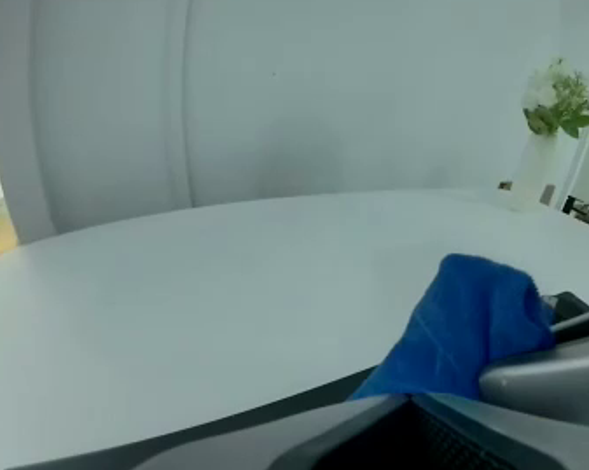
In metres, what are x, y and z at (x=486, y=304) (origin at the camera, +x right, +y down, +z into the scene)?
(0.077, 0.029, 0.085)

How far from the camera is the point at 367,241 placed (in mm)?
313

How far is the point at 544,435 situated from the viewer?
0.122 ft

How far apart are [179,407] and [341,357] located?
0.109 m

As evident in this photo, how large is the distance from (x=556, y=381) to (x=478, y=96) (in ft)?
2.847

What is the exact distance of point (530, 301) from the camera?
0.079m

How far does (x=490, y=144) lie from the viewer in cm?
70.3

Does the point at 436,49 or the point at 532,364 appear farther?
the point at 436,49

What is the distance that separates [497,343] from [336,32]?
0.614m

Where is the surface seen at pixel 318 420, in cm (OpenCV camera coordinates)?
(0.4, 6.3, 7.9)

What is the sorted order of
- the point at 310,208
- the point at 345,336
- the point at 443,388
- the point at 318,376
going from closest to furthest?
the point at 443,388 → the point at 318,376 → the point at 345,336 → the point at 310,208

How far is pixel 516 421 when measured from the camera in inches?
1.94

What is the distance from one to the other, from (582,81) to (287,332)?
54.1 cm

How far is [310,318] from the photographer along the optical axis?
0.681 feet

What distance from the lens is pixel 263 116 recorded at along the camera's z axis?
53.1cm

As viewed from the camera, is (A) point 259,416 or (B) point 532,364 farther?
(A) point 259,416

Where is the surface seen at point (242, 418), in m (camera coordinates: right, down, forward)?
(-0.031, 0.084, 0.115)

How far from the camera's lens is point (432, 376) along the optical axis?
92mm

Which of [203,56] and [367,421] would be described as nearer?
[367,421]

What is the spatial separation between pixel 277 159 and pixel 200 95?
19.3 centimetres

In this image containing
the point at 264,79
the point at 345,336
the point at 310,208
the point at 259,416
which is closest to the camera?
the point at 259,416

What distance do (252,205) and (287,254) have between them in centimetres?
16.4

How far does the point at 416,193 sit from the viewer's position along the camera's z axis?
1.624ft
